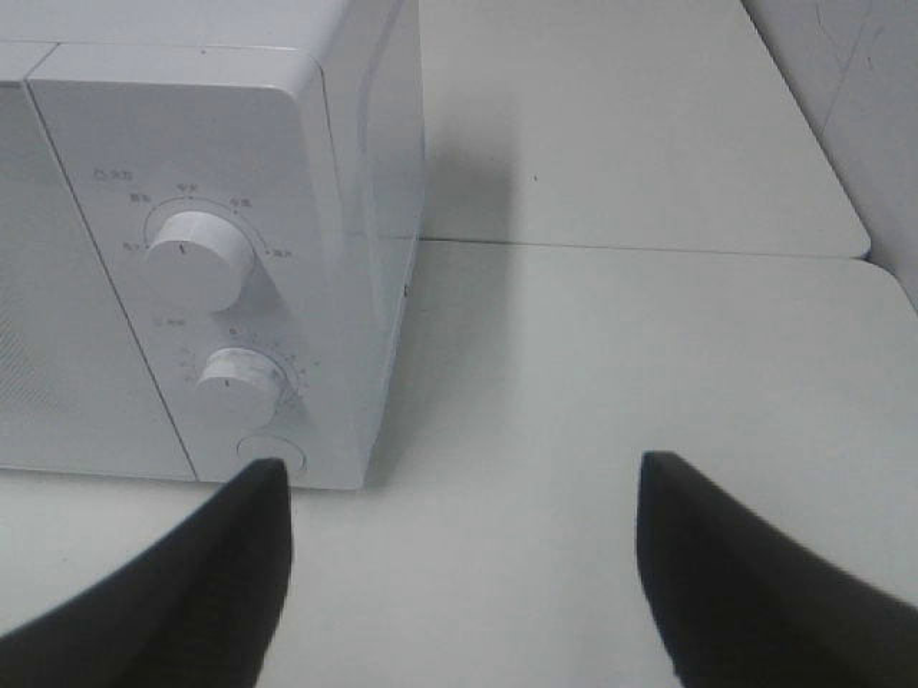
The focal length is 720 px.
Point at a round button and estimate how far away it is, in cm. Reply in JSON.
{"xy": [198, 261], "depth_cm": 26.6}
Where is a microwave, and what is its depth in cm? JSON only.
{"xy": [211, 158], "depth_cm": 25.4}
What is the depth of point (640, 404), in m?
0.459
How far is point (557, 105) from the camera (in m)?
0.750
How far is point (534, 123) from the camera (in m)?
0.723
